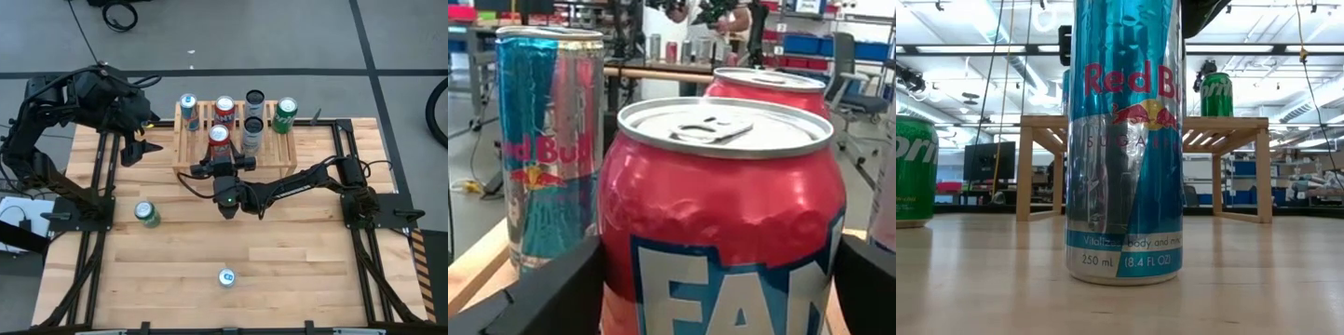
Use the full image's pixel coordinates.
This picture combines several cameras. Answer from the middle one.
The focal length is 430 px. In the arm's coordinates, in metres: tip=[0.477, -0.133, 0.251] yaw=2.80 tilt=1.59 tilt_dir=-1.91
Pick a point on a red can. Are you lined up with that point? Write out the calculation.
Red can: pixel (719, 255)
Spot straight below the gripper: (725, 251)
Error right in the picture ≈ -0.003 m
Error up in the picture ≈ -0.019 m
Picture right, in the arm's axes = (cos(yaw), sin(yaw)) = (cos(2.80), sin(2.80)) = (-0.942, 0.335)
Picture up, in the arm's axes = (-sin(yaw), cos(yaw)) = (-0.335, -0.942)
Move = error right × picture right + error up × picture up = -0.003 × (-0.942, 0.335) + (-0.019) × (-0.335, -0.942) = (0.009, 0.017) m
Target = tip + move = (0.477, -0.133) + (0.009, 0.017) = (0.486, -0.116) m
Length of the move = √(0.009² + 0.017²) = 0.019 m
Lined up (within 0.02 m)? 0.019 < 0.02, so yes
